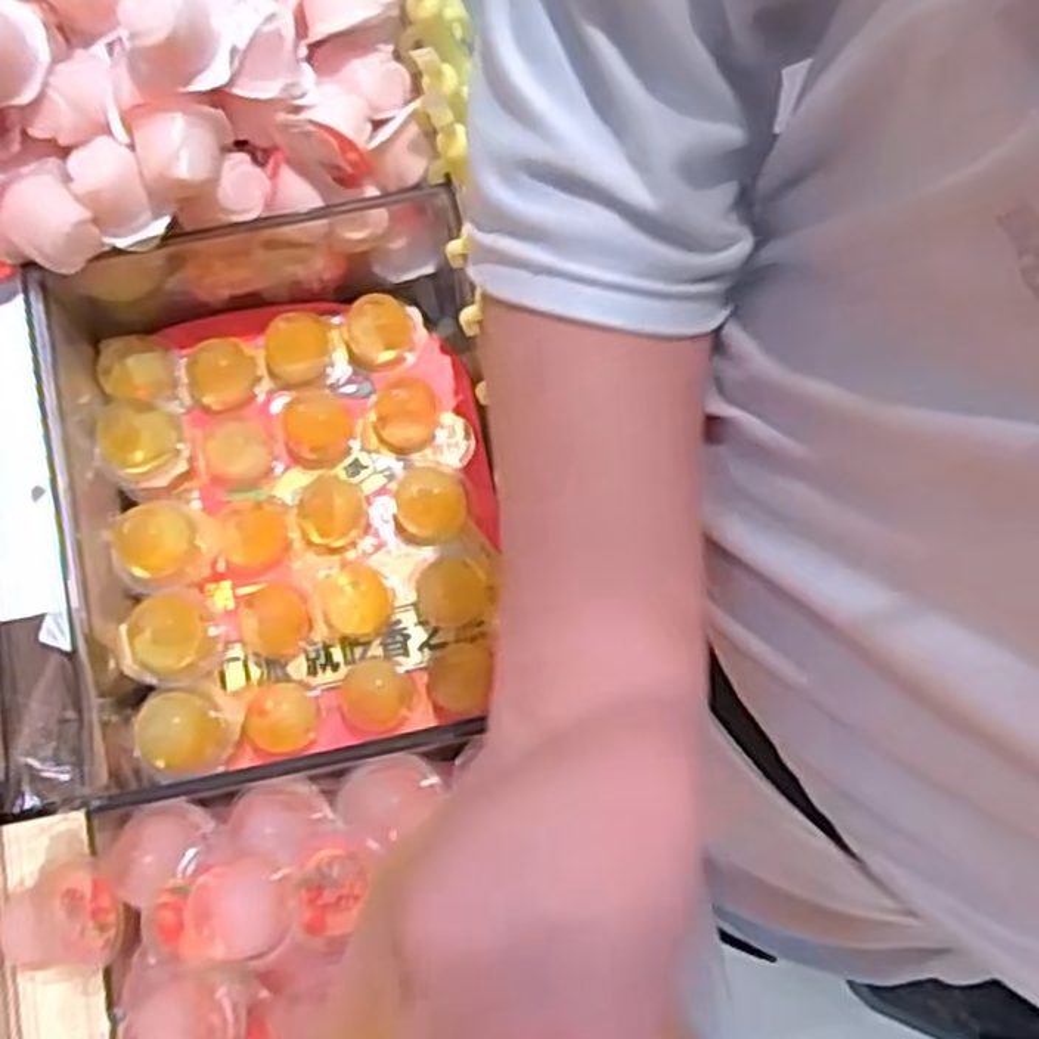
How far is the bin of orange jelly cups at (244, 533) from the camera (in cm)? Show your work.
Edges: (224, 233), (300, 773)
Physical size ≈ 31.9 cm
Size in the image = √((300 - 224)² + (773 - 233)²) = 545 px
Focal length ≈ 1050 px
Depth = focal length × physical size / size in the image = 1050 × 31.9 / 545 = 61.5 cm
